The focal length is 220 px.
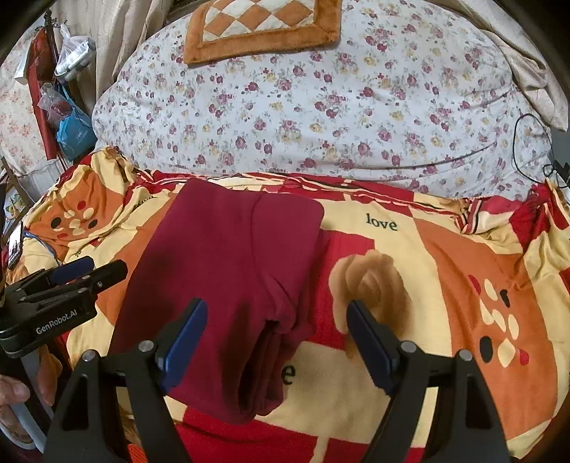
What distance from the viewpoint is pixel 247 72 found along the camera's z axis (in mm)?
395

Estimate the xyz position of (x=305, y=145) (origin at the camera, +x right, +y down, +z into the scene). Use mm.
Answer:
(60, -197, 406)

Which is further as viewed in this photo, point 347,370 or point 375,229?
point 375,229

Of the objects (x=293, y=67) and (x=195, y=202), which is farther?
(x=293, y=67)

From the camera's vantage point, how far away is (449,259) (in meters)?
0.231

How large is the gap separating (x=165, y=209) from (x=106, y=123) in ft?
1.959

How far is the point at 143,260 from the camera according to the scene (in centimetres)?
21.0

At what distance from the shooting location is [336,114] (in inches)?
14.85

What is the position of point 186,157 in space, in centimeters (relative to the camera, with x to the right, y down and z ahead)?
(-23.0, -22.0, 49.8)

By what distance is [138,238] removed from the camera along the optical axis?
34.0 cm

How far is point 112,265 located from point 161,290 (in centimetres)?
5.5

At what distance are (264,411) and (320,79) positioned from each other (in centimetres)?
55.9

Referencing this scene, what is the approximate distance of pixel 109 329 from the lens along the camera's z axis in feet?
0.700

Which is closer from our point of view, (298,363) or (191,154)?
(298,363)

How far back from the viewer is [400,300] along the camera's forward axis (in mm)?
209

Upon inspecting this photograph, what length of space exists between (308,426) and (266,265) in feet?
0.493

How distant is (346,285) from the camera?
0.758 ft
